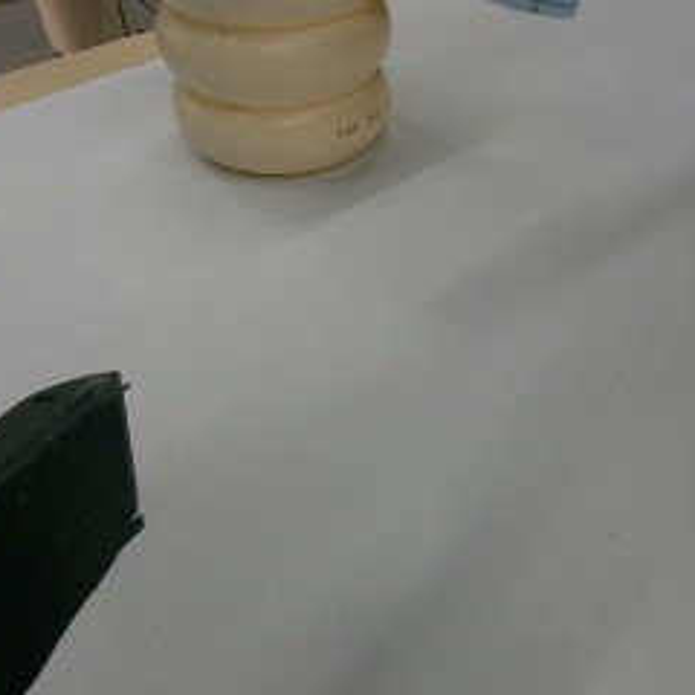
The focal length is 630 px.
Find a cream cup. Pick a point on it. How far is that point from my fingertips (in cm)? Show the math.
Where the fingertips would meet: at (441, 389), depth: about 11.4 cm
Cream cup: at (273, 91), depth: about 25.5 cm
Forward = object depth - fingertip depth = 25.5 - 11.4 = 14.1 cm
Right of the fingertips: about -5.6 cm
Down from the fingertips: about -11.2 cm
Straight-line distance = sqrt(forward^2 + right^2 + down^2) = sqrt(14.1^2 + (-5.6)^2 + (-11.2)^2) = 18.9 cm
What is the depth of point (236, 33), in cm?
24.2
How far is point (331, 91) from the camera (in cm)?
26.4
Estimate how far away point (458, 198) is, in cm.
28.4
